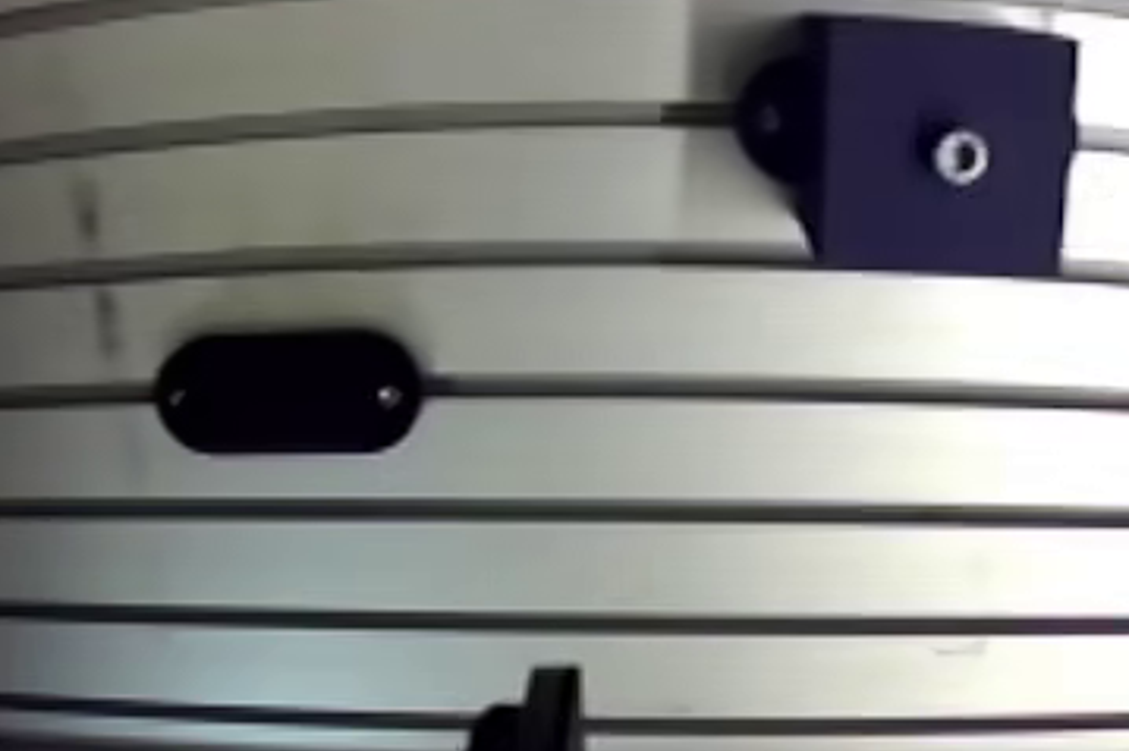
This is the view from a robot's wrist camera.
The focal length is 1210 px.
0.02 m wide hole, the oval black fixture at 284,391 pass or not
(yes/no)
no
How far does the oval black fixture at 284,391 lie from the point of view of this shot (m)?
0.420 m
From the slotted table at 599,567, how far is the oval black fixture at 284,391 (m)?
0.139 m
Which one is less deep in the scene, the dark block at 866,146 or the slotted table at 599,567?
the dark block
